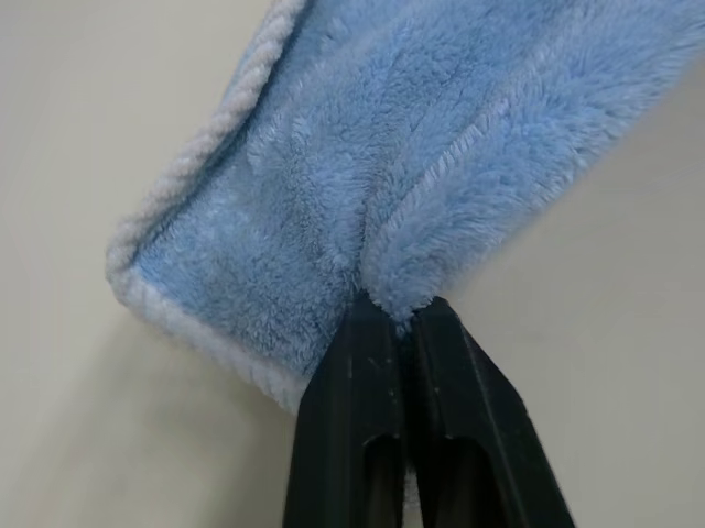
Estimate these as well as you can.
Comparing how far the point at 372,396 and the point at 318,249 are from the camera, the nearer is the point at 372,396.
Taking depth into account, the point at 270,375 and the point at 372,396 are 4.0 centimetres apart.
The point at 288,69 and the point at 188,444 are 10.3 centimetres apart.
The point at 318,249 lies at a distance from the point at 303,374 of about 2.7 centimetres.
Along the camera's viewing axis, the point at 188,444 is 11.7 centimetres out.
